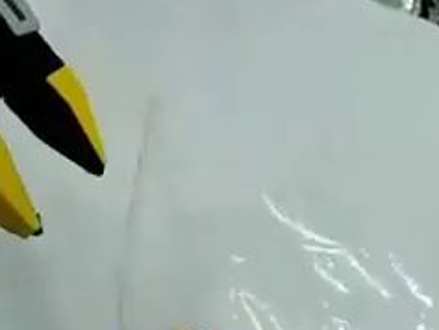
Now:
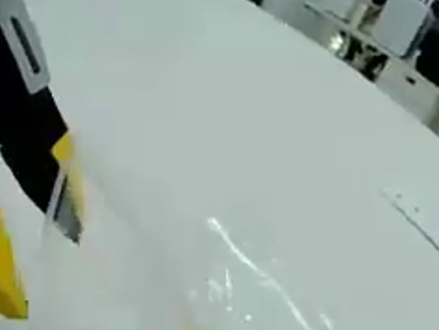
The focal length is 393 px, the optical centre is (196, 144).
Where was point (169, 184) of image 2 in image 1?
[263, 169]
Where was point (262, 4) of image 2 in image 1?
out of view
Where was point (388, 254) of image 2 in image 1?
out of view
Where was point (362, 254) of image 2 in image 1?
out of view
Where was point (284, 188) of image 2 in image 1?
[382, 151]
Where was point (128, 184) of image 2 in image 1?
[221, 177]
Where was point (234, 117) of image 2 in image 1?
[318, 93]
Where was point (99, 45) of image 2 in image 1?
[169, 55]
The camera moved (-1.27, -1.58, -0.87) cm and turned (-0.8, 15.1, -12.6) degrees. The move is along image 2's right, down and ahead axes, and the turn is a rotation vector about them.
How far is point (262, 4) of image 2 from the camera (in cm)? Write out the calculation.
Same point in image 1: out of view, so can't triangulate
Depth: about 259.1 cm
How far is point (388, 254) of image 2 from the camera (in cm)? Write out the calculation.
Same point in image 1: out of view, so can't triangulate
Depth: about 39.2 cm
